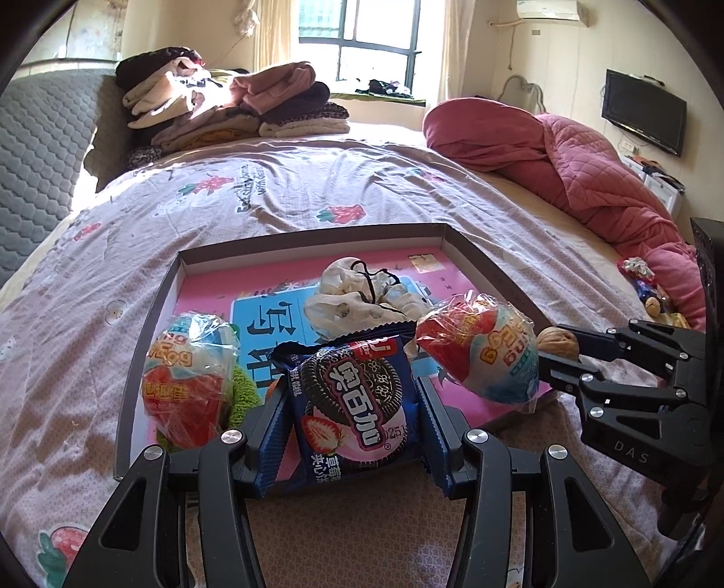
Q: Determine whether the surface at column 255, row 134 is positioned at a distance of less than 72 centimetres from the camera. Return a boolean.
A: false
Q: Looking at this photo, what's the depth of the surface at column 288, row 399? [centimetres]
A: ~10.1 centimetres
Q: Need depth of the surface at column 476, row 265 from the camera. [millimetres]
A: ~268 millimetres
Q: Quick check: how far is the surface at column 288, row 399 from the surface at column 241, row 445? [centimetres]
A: ~3.1 centimetres
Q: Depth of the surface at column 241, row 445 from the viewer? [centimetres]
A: ~7.2 centimetres
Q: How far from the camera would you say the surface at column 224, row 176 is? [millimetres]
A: ~475 millimetres
